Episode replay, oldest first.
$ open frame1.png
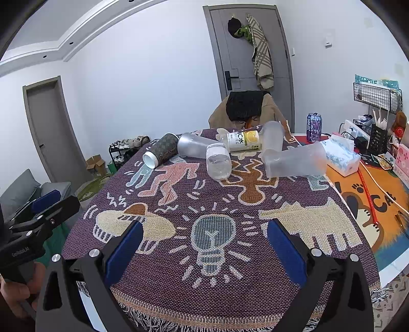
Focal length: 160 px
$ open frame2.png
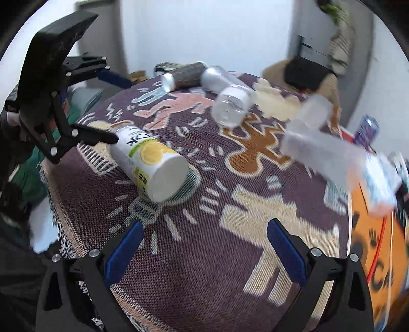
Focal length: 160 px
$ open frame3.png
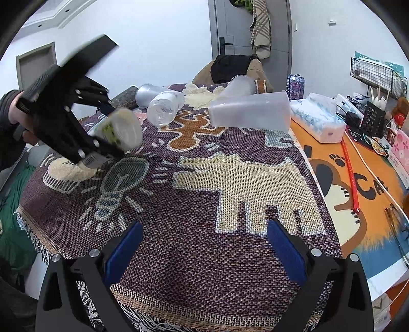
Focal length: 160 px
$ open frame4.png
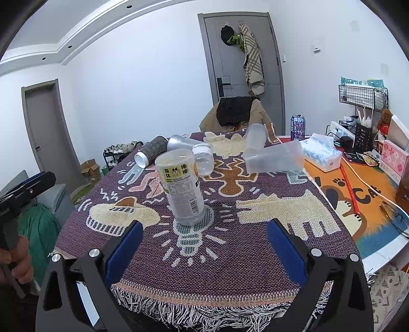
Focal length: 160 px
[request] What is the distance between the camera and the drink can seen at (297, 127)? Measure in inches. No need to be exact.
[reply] 21 in
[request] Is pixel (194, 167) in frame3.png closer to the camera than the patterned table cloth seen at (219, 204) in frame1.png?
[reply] yes
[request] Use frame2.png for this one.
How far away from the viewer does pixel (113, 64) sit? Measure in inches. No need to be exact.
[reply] 71 in
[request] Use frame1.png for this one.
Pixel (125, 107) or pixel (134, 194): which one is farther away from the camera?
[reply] pixel (125, 107)
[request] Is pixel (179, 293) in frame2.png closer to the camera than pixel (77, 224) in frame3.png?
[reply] yes
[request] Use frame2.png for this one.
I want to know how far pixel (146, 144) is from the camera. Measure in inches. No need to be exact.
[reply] 7 in
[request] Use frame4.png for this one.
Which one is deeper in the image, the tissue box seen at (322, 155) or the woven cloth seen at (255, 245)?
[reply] the tissue box
